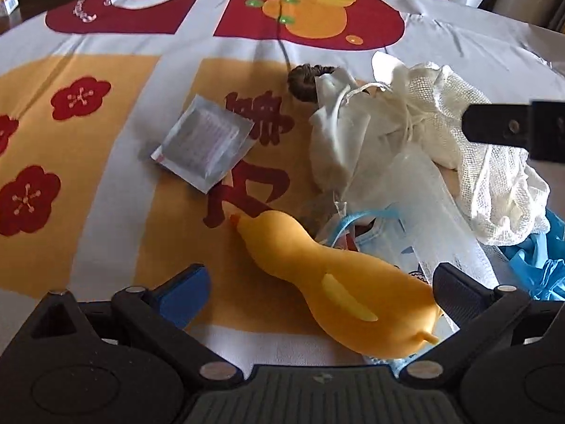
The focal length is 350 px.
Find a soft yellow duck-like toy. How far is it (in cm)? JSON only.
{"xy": [373, 308], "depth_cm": 13.6}
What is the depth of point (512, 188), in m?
0.190
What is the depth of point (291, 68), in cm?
29.9
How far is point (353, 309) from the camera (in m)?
0.136
